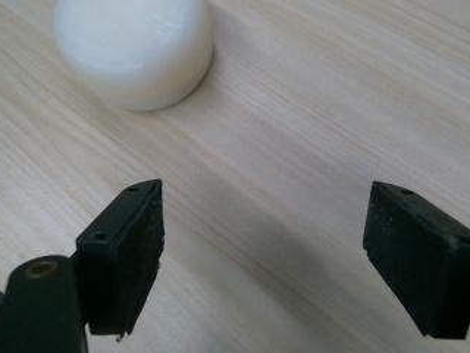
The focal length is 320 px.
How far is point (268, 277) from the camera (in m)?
0.134
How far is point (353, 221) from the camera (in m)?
0.137
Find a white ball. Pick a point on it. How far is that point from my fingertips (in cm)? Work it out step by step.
Where the fingertips would meet: at (258, 194), depth ≈ 11.2 cm
White ball: at (135, 43), depth ≈ 12.2 cm
Forward = object depth − fingertip depth = 12.2 − 11.2 = 1.0 cm
Right of the fingertips ≈ -4.6 cm
Down from the fingertips ≈ -5.8 cm
Distance = √(forward² + right² + down²) = √(1.0² + (-4.6)² + (-5.8)²) = 7.5 cm
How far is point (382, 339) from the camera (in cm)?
12.6
